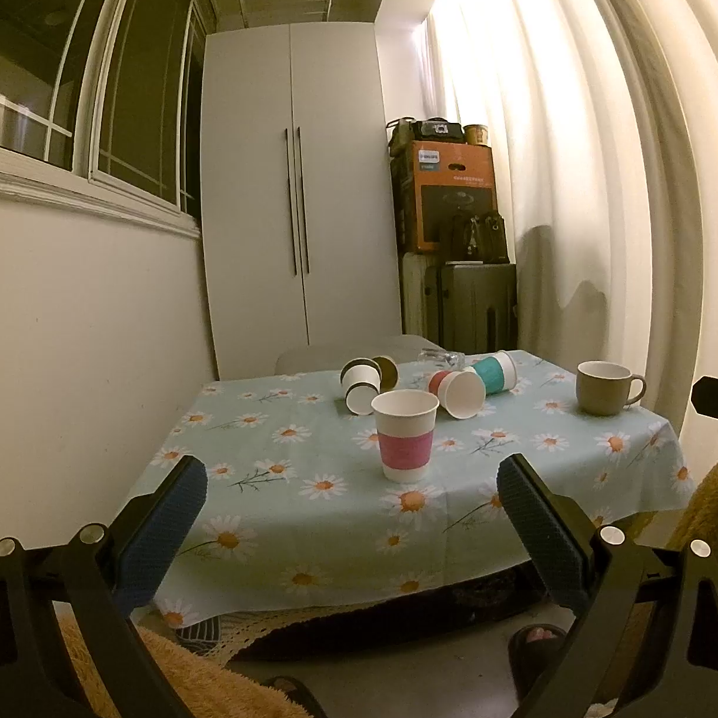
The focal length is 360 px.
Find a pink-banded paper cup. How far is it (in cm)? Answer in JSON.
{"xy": [397, 440], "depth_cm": 37.4}
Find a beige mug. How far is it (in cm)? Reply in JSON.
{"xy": [603, 384], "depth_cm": 45.8}
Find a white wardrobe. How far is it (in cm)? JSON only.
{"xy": [299, 228], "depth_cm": 174.0}
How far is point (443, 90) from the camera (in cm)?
164.6
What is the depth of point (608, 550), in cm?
5.8
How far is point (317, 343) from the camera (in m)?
1.90
